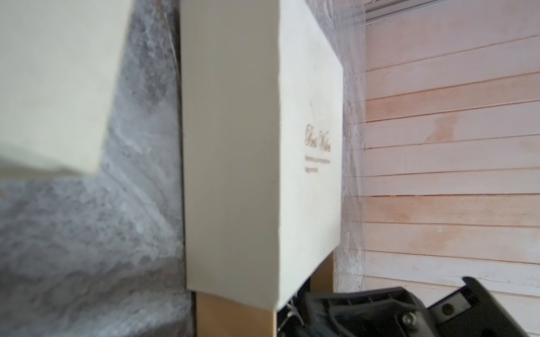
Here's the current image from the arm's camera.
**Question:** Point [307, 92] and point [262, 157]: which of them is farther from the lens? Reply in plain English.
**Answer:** Looking at point [307, 92] and point [262, 157], the one further back is point [307, 92].

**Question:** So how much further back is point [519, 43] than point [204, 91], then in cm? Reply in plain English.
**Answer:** Along the optical axis, point [519, 43] is offset behind point [204, 91] by 58.4 cm.

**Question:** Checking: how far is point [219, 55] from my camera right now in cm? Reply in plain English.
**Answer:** Relative to the camera, point [219, 55] sits at a depth of 8.8 cm.

